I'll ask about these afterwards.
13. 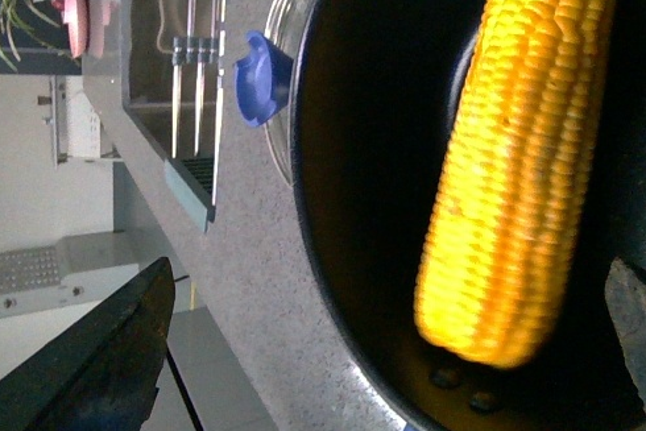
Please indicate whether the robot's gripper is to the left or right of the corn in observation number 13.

Left.

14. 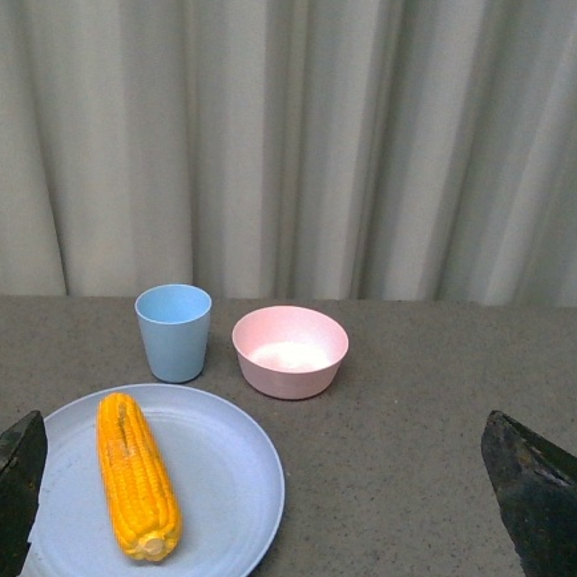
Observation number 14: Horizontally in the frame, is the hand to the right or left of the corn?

Right.

